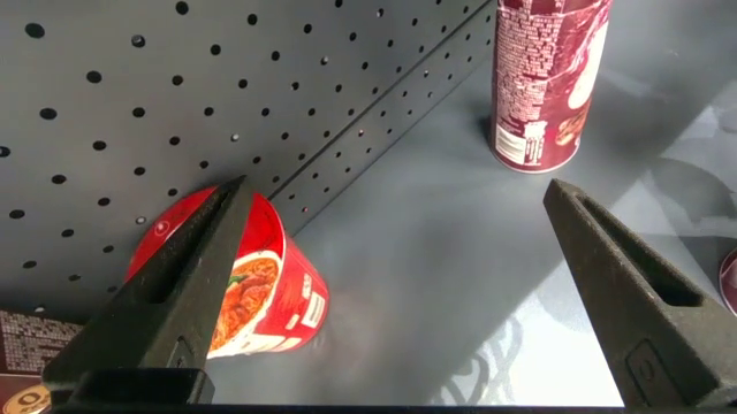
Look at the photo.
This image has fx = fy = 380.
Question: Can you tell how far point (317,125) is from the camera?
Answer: 26.9 centimeters

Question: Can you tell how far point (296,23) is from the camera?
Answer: 21.2 centimeters

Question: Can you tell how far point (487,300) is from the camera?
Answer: 25.8 centimeters

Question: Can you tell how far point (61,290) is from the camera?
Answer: 21.6 centimeters

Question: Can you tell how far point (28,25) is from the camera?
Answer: 14.1 centimeters

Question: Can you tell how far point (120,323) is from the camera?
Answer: 7.0 centimeters

